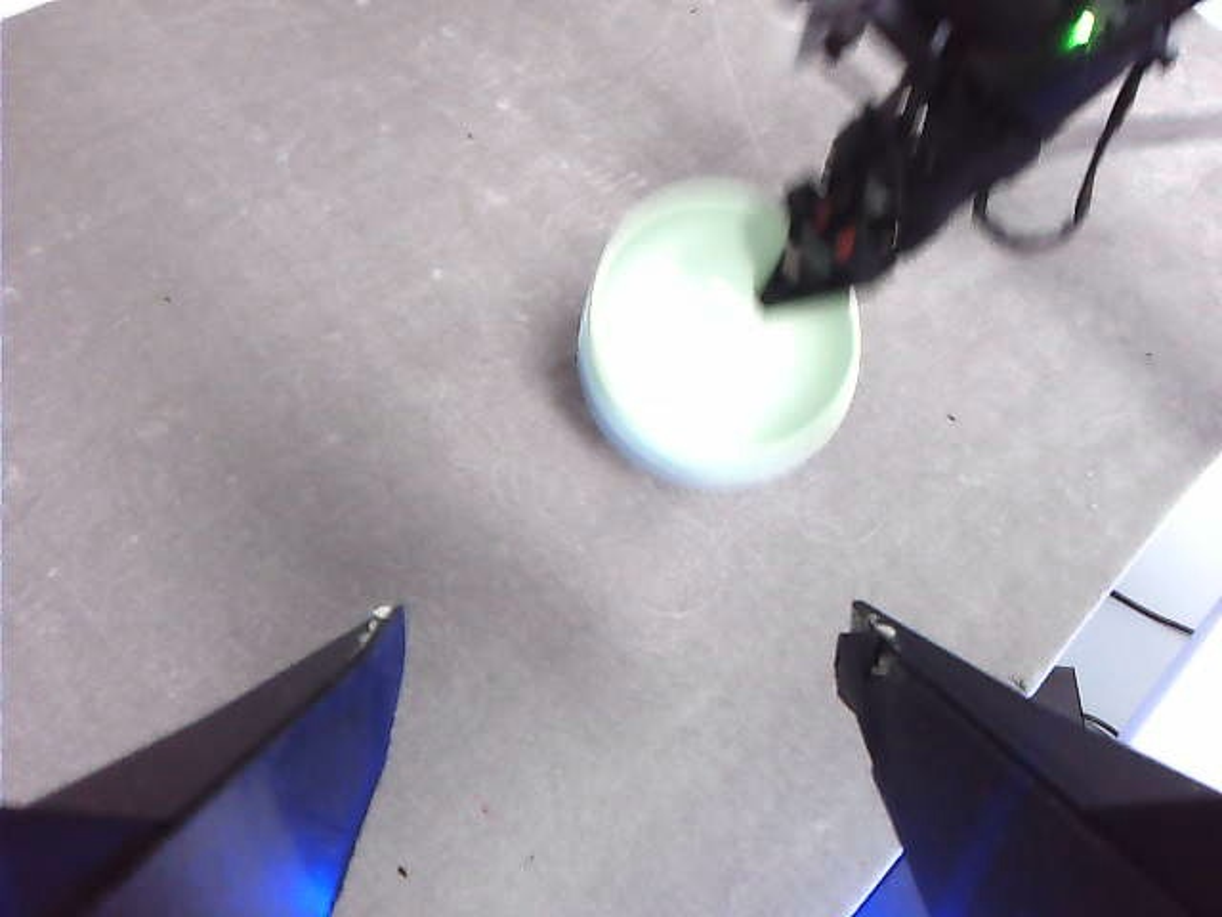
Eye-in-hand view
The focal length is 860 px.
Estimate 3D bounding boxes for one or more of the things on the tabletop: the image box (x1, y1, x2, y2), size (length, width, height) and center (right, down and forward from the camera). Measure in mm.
- light green bowl: [579, 180, 859, 487], [142, 132, 119], [49, -42, 461] mm

